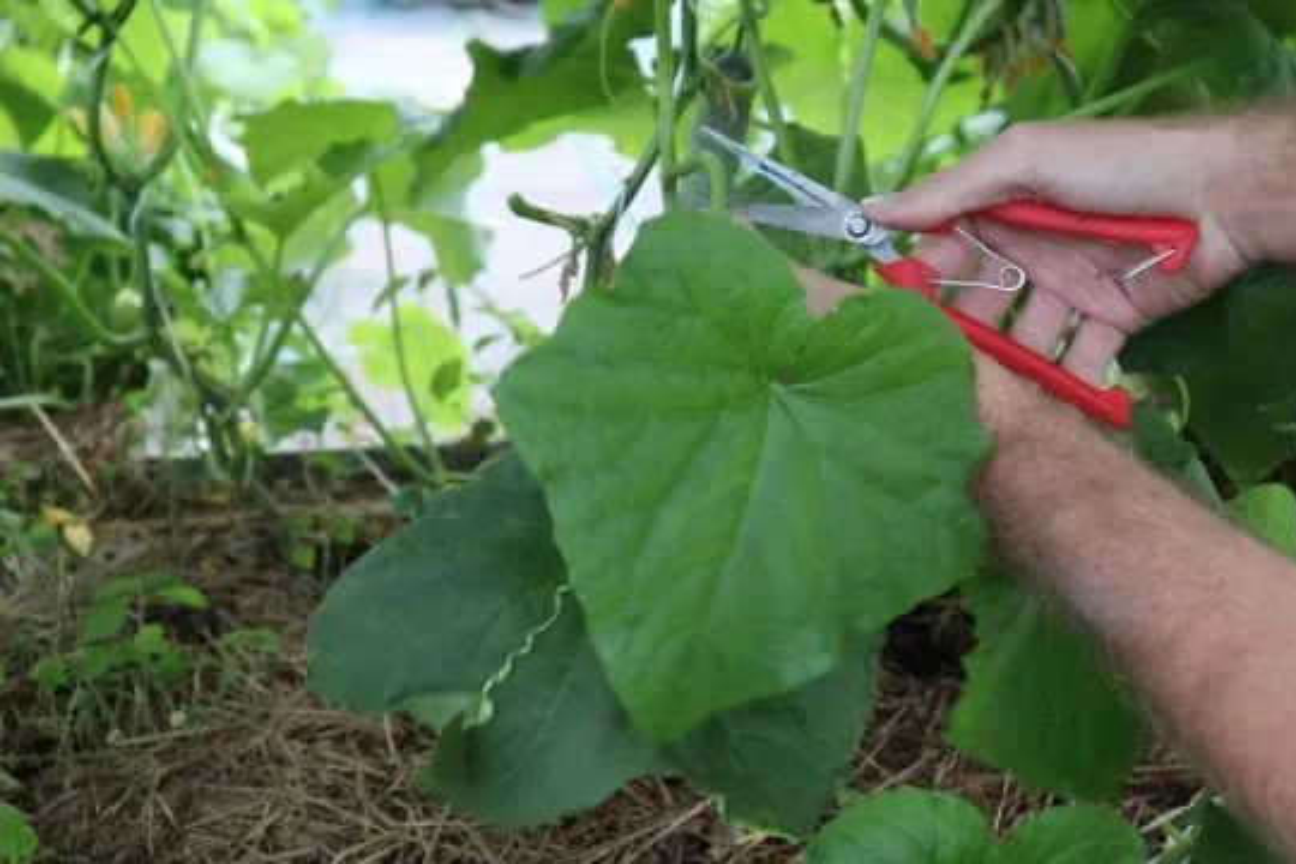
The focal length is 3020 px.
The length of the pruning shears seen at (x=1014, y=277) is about 17.7 cm.
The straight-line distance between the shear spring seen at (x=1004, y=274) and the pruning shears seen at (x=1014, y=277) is 0.5 cm.
